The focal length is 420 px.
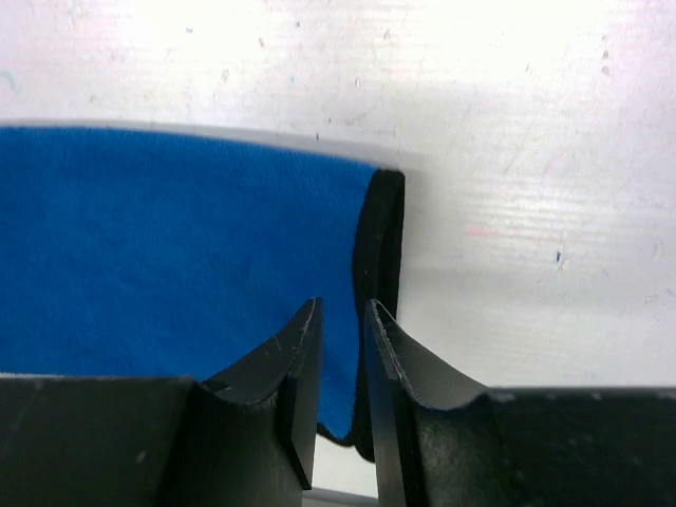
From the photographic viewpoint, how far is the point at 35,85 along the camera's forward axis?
187mm

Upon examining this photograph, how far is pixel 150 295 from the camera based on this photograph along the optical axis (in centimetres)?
20.5

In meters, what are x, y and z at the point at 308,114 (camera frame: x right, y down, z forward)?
(-0.015, -0.060, 0.171)

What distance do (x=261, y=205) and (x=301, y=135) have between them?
3.4 centimetres

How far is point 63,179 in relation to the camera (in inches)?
7.48

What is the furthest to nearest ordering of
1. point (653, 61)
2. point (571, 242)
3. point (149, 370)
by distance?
1. point (149, 370)
2. point (571, 242)
3. point (653, 61)

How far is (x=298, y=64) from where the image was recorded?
6.48 inches

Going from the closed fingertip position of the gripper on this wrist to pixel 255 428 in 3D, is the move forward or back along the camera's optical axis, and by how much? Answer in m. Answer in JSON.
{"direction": "back", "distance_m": 0.102}

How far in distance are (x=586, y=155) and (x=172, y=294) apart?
7.52 inches

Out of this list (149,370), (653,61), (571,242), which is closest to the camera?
(653,61)

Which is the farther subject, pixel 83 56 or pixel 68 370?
pixel 68 370

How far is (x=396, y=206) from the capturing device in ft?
0.55

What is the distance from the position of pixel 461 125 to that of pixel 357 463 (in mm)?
191

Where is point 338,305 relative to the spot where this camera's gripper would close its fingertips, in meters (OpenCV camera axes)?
(-0.002, 0.003, 0.038)

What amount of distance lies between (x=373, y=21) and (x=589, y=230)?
11.9cm

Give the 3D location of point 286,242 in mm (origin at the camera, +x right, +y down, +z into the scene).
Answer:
(-26, -8, 181)

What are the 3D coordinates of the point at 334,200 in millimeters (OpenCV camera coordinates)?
(-5, -24, 170)

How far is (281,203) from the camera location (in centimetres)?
17.5

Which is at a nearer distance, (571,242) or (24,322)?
(571,242)

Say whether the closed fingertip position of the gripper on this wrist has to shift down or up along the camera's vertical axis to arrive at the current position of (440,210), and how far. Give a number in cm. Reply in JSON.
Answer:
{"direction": "up", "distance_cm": 3.9}

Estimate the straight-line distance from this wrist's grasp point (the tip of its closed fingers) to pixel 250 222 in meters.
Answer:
0.06

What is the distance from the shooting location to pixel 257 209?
0.18m

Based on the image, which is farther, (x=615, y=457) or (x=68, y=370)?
(x=68, y=370)

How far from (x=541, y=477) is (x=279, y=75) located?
0.17 meters

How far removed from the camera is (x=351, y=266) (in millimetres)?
178

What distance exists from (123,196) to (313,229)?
0.09 metres

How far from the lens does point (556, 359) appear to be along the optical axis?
19.3 cm
